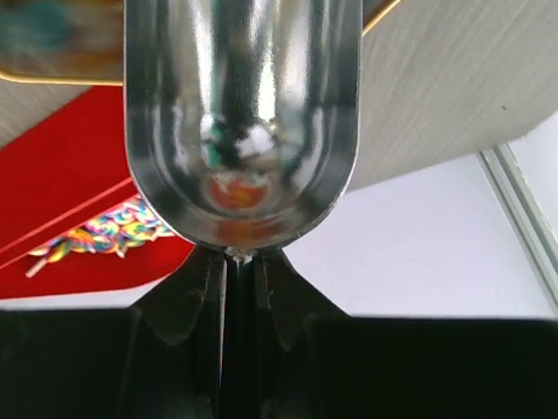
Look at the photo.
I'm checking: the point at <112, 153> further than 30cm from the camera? Nope
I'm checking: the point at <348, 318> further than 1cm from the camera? Yep
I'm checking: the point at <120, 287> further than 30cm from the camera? Yep
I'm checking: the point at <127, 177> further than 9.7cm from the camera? Yep
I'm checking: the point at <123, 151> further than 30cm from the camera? Nope
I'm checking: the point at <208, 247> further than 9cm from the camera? Yep
